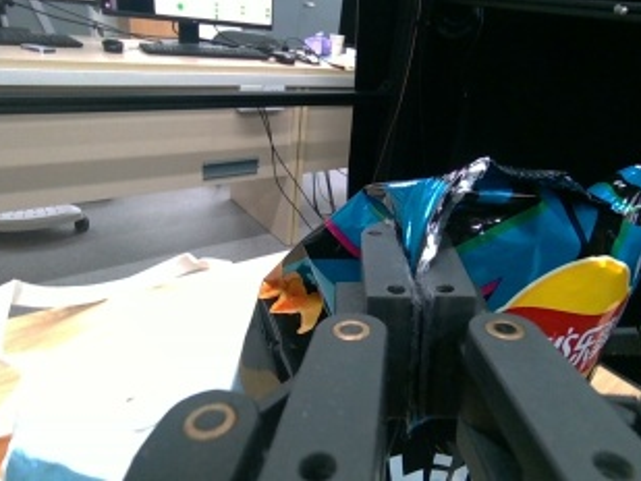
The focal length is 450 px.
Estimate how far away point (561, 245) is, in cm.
11.6
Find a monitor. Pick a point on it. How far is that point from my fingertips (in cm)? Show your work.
Where the fingertips would meet: at (391, 262), depth ≈ 11.4 cm
Monitor: at (140, 5), depth ≈ 149.4 cm
Ahead = object depth - fingertip depth = 149.4 - 11.4 = 138.0 cm
Right of the fingertips ≈ -72.2 cm
Down from the fingertips ≈ -76.8 cm
Straight-line distance = √(ahead² + right² + down²) = √(138.0² + (-72.2)² + (-76.8)²) = 173.7 cm
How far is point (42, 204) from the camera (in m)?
1.31
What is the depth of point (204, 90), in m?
1.37
